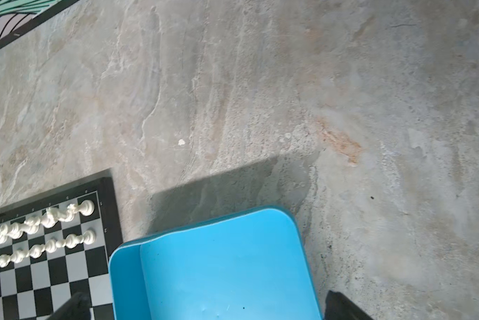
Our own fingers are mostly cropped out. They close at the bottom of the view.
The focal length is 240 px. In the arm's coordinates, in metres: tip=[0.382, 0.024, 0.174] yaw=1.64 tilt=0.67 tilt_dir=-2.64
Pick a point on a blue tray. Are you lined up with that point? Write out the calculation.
Blue tray: pixel (218, 312)
Where the gripper would land if lowered vertically: (252, 242)
Offset right in the picture ≈ -0.038 m
Offset up in the picture ≈ -0.071 m
Picture right, in the arm's axes = (cos(yaw), sin(yaw)) = (cos(1.64), sin(1.64)) = (-0.069, 0.998)
Picture up, in the arm's axes = (-sin(yaw), cos(yaw)) = (-0.998, -0.069)
Move = offset right × picture right + offset up × picture up = -0.038 × (-0.069, 0.998) + (-0.071) × (-0.998, -0.069) = (0.073, -0.033) m
Goal = tip + move = (0.382, 0.024) + (0.073, -0.033) = (0.455, -0.009) m
Length of the move = √(0.073² + (-0.033)²) = 0.080 m
Lined up (within 0.02 m)? 0.080 ≥ 0.02, so no
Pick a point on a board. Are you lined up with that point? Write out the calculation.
Board: pixel (16, 294)
Where the gripper would land if lowered vertically: (252, 242)
Offset right in the picture ≈ -0.325 m
Offset up in the picture ≈ -0.080 m
Picture right, in the arm's axes = (cos(yaw), sin(yaw)) = (cos(1.64), sin(1.64)) = (-0.069, 0.998)
Picture up, in the arm's axes = (-sin(yaw), cos(yaw)) = (-0.998, -0.069)
Move = offset right × picture right + offset up × picture up = -0.325 × (-0.069, 0.998) + (-0.080) × (-0.998, -0.069) = (0.102, -0.319) m
Goal = tip + move = (0.382, 0.024) + (0.102, -0.319) = (0.484, -0.295) m
Length of the move = √(0.102² + (-0.319)²) = 0.335 m
Lined up (within 0.02 m)? 0.335 ≥ 0.02, so no
